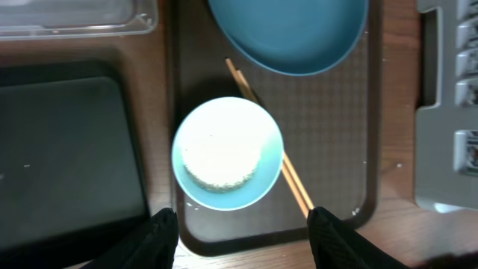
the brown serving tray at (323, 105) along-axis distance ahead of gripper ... 0.25 m
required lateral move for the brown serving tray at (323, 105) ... right
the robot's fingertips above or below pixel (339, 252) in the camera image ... above
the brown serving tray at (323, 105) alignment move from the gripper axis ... right: 0.12 m and down: 0.04 m
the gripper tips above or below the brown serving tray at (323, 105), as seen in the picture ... below
